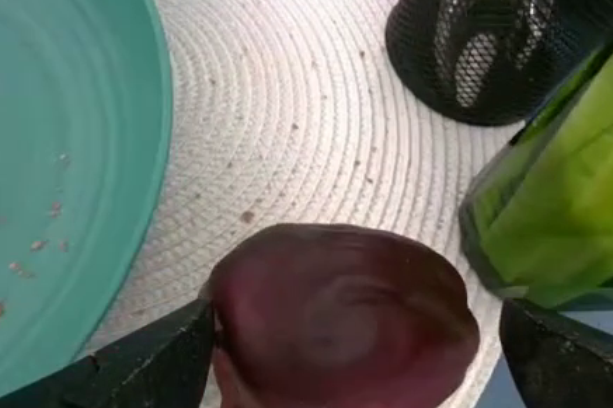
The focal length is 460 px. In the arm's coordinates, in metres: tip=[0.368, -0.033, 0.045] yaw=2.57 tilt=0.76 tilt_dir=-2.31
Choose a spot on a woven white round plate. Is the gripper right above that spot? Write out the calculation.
Woven white round plate: at (284, 124)
Where the gripper would land: (356, 315)
Error right in the image ≈ -0.016 m
Error up in the image ≈ 0.087 m
Image right, in the arm's axes = (cos(yaw), sin(yaw)) = (cos(2.57), sin(2.57)) = (-0.841, 0.541)
Image up, in the arm's axes = (-sin(yaw), cos(yaw)) = (-0.541, -0.841)
Move = error right × image right + error up × image up = -0.016 × (-0.841, 0.541) + 0.087 × (-0.541, -0.841) = (-0.034, -0.082) m
Target = tip + move = (0.368, -0.033) + (-0.034, -0.082) = (0.334, -0.115) m
Length of the move = √((-0.034)² + (-0.082)²) = 0.089 m
Lined up (within 0.02 m)? 0.089 ≥ 0.02, so no
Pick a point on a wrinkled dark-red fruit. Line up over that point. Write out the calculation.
Wrinkled dark-red fruit: at (341, 335)
Where the gripper would land: (356, 315)
Error right in the image ≈ -0.006 m
Error up in the image ≈ -0.007 m
Image right, in the arm's axes = (cos(yaw), sin(yaw)) = (cos(2.57), sin(2.57)) = (-0.841, 0.541)
Image up, in the arm's axes = (-sin(yaw), cos(yaw)) = (-0.541, -0.841)
Move = error right × image right + error up × image up = -0.006 × (-0.841, 0.541) + (-0.007) × (-0.541, -0.841) = (0.009, 0.003) m
Target = tip + move = (0.368, -0.033) + (0.009, 0.003) = (0.377, -0.030) m
Length of the move = √(0.009² + 0.003²) = 0.009 m
Lined up before moving (within 0.02 m)? 0.009 < 0.02, so yes
